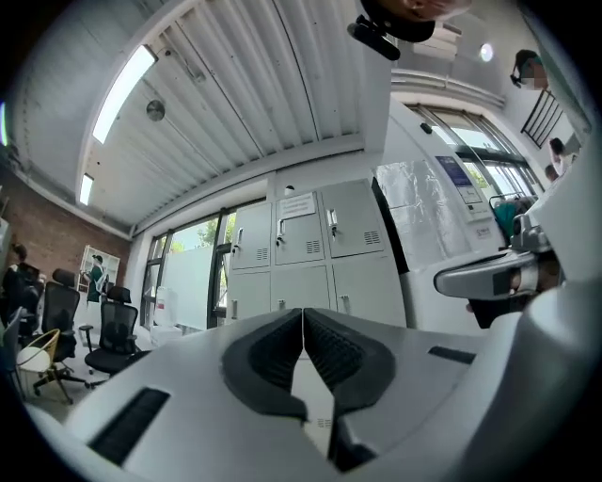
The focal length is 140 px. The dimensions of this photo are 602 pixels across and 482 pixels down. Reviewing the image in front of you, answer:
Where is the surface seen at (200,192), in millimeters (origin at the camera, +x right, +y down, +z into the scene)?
(-1575, -741, 1883)

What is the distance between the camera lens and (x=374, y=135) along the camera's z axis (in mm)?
1218

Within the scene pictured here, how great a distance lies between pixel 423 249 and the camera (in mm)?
571

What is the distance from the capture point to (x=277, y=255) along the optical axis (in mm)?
747

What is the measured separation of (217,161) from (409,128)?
2.764 m

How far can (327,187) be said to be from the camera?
820mm

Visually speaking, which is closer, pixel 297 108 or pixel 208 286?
pixel 297 108

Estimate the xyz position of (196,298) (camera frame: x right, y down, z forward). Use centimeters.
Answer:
(-157.5, 88.0, 174.1)

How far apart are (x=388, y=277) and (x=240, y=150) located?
202.3 centimetres

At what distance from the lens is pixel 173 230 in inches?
101.55

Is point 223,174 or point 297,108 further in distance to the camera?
point 223,174

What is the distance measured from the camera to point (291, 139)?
1519 millimetres

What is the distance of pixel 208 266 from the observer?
1.876 metres

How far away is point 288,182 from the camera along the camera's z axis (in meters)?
1.574

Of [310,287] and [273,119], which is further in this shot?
[273,119]

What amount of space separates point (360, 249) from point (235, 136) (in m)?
1.813

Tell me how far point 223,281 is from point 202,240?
961 millimetres

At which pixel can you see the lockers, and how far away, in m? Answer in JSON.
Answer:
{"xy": [302, 239], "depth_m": 0.741}
